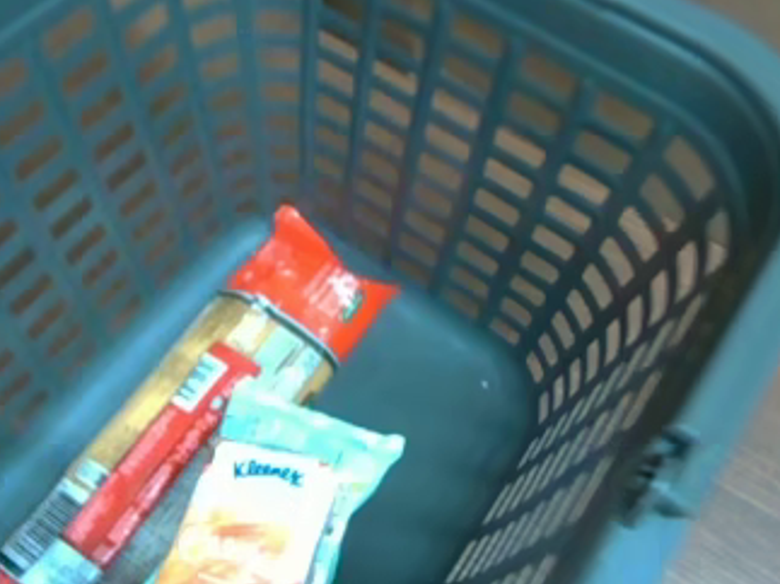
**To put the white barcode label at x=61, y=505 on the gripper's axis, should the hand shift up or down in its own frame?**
down

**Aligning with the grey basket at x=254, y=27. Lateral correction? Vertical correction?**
0.069 m to the left, then 0.006 m up

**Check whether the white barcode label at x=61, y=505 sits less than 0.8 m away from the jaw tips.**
yes

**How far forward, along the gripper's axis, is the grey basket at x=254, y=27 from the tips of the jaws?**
0.329 m

